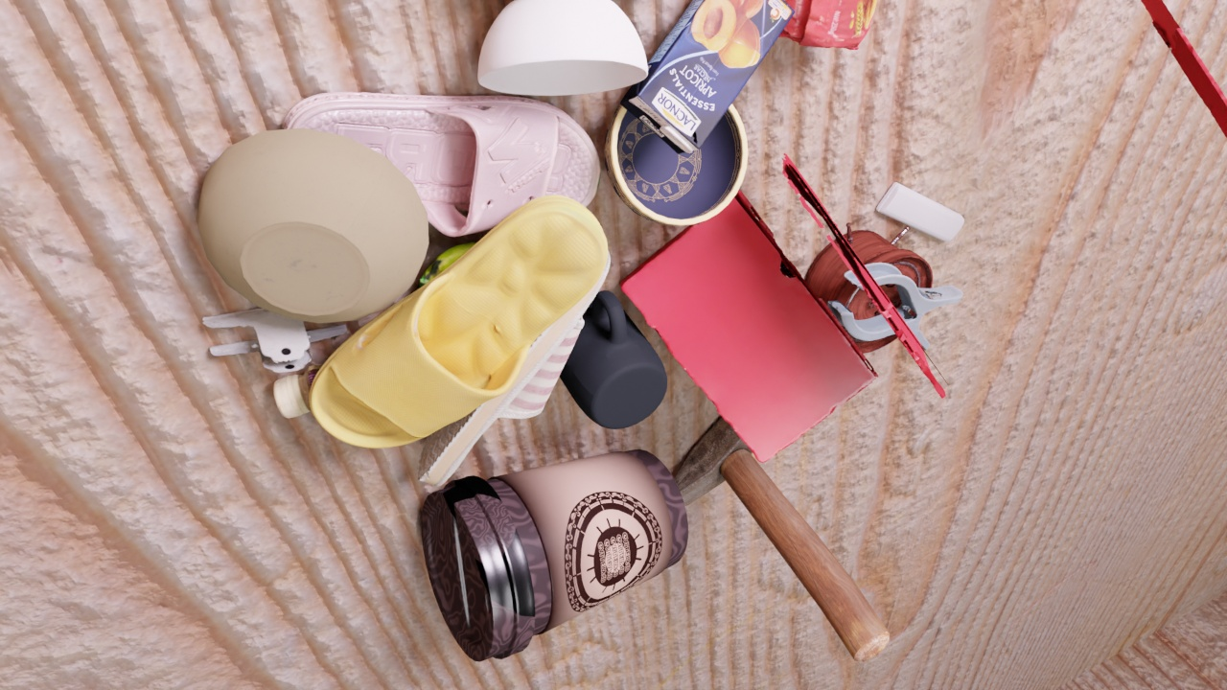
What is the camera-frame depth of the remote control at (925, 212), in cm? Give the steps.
Opposite edges: (883, 194), (958, 233)
Real size across the view: about 8.9 cm
Size in pixels = sqrt((958 - 883)^2 + (233 - 194)^2) = 85 px
Focal length: about 880 px
Distance from the camera = focal length * real size / size in pixels = 880 * 8.9 / 85 = 92.1 cm
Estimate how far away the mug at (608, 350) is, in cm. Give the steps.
Opposite edges: (584, 313), (653, 411)
Real size across the view: about 10.7 cm
Size in pixels = sqrt((653 - 584)^2 + (411 - 313)^2) = 120 px
Distance from the camera = focal length * real size / size in pixels = 880 * 10.7 / 120 = 78.5 cm
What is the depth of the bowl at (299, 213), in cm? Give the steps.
Opposite edges: (198, 225), (428, 225)
Real size across the view: about 15.5 cm
Size in pixels = 428 - 198 = 230 px
Distance from the camera = focal length * real size / size in pixels = 880 * 15.5 / 230 = 59.3 cm
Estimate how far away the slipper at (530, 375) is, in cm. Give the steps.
Opposite edges: (607, 273), (419, 462)
Real size across the view: about 22.7 cm
Size in pixels = sqrt((607 - 419)^2 + (462 - 273)^2) = 267 px
Distance from the camera = focal length * real size / size in pixels = 880 * 22.7 / 267 = 74.8 cm
